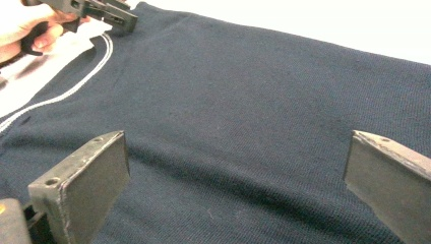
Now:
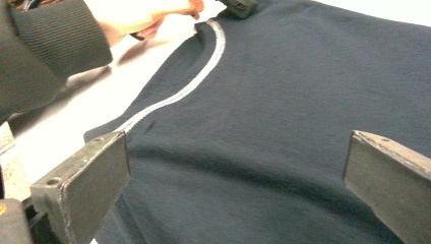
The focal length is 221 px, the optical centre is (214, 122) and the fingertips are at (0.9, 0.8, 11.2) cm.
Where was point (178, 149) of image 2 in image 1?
[45, 137]
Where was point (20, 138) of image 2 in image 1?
out of view
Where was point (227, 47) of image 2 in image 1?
[112, 54]
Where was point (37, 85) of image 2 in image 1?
out of view
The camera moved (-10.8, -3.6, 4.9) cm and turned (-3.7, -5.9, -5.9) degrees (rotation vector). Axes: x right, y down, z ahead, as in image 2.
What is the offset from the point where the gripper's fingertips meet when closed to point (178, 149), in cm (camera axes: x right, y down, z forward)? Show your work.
Match in image 1: (45, 137)
Lens distortion: small
With the camera's turn undone = (45, 137) rotated by (3.7, 5.9, 5.9) degrees = (79, 107)
Disparity in x = 79 − 178 = -99 px
Pixels from centre = 79 − 214 = -135 px
Depth = (focal length × move right − pixels from centre × move ahead) ÷ disparity = (221 × (-10.8) − (-135) × 4.9) ÷ (-99) = (-2386.8 − (-661.5)) ÷ (-99) = -1725.3 ÷ (-99) = 17.4 cm
Right of the camera = (x − centre x) × depth ÷ focal length = (178 − 214) × 17.4 ÷ 221 = -2.8 cm
Down from the camera = (y − centre y) × depth ÷ focal length = (149 − 122) × 17.4 ÷ 221 = 2.1 cm
Offset = (right, down, depth) − fingertips = (-2.8, 2.1, 17.4) − (0.9, 0.8, 11.2) = (-3.7, 1.3, 6.2) cm
Between the fingers? no
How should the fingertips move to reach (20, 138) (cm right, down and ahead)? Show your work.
Match in image 1: out of view, so can't triangulate
Depth ≈ 21.2 cm
Right of the camera ≈ -18.8 cm
Down from the camera ≈ 1.6 cm
Offset = (right, down, depth) − fingertips = (-18.8, 1.6, 21.2) − (0.9, 0.8, 11.2) = (-19.7, 0.8, 10.0) cm
Between the fingers? no
